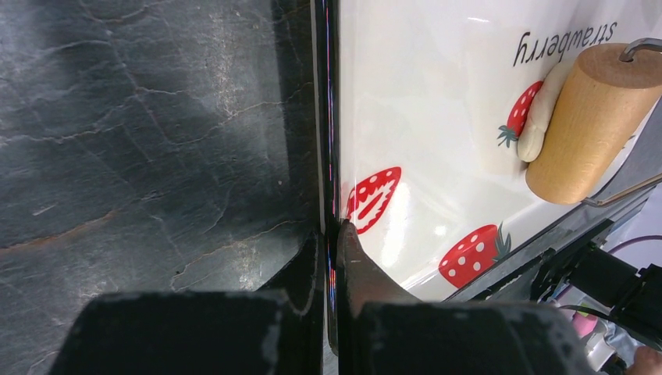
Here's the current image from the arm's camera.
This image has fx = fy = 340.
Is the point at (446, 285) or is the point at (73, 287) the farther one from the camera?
point at (446, 285)
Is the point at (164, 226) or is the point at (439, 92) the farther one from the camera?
point at (439, 92)
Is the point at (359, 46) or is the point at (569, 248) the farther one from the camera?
point at (569, 248)
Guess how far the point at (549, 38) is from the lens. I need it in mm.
180
